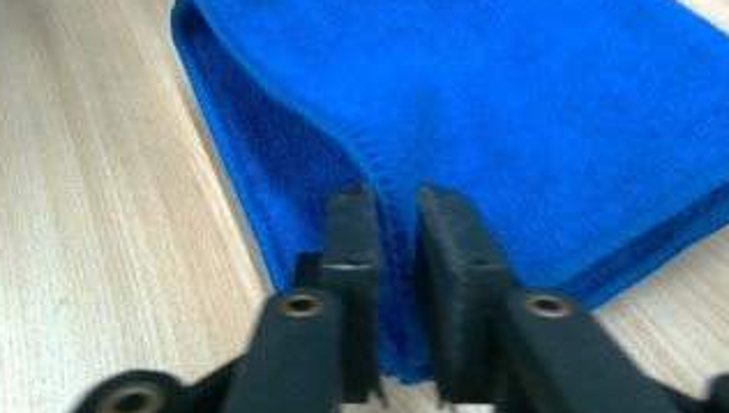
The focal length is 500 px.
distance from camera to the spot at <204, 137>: 0.18 metres
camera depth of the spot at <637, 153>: 0.13 metres
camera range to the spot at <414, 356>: 0.10 metres
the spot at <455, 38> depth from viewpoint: 0.17 metres
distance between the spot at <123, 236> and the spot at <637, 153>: 0.15 metres
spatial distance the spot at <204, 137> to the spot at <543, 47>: 0.12 metres
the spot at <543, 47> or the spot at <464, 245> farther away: the spot at <543, 47>
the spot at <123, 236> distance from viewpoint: 0.16 metres
